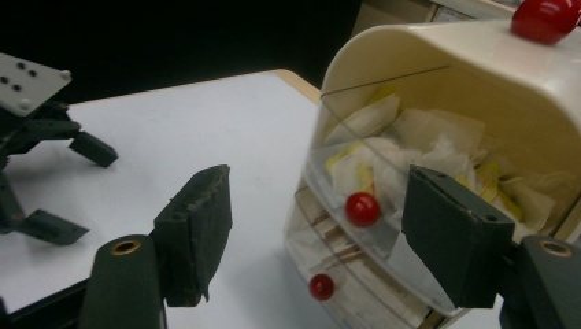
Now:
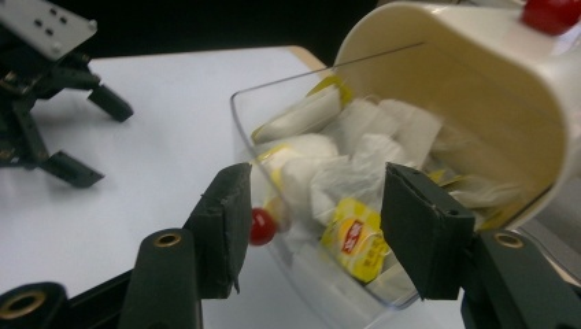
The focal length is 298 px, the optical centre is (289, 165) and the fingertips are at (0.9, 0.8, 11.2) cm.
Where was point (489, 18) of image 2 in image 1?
[477, 32]
